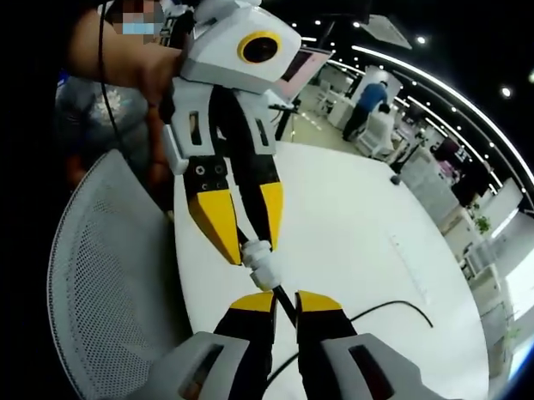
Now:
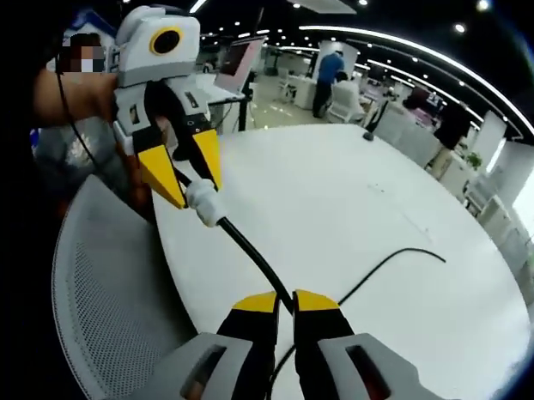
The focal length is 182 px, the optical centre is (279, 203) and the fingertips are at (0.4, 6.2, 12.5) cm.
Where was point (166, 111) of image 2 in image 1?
[228, 129]
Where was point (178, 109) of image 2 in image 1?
[245, 136]
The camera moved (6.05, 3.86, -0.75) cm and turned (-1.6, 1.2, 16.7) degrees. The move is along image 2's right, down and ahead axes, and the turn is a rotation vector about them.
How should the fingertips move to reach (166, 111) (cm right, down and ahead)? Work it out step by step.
Same point in image 1: (228, 129)
Lens distortion: too large to triangulate
Depth ≈ 14.3 cm
Right of the camera ≈ -11.7 cm
Down from the camera ≈ -9.6 cm
From the fingertips = (right, down, depth) − fingertips = (-11.7, -9.6, 14.3) − (0.4, 6.2, 12.5) = (-12.1, -15.8, 1.8) cm
Would closing now pinch that exact spot? no
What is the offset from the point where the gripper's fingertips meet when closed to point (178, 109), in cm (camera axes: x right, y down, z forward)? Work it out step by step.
Same point in image 1: (245, 136)
Lens distortion: too large to triangulate
Depth ≈ 13.6 cm
Right of the camera ≈ -9.6 cm
Down from the camera ≈ -8.9 cm
From the fingertips = (right, down, depth) − fingertips = (-9.6, -8.9, 13.6) − (0.4, 6.2, 12.5) = (-10.0, -15.1, 1.1) cm
Would closing now pinch that exact spot? no
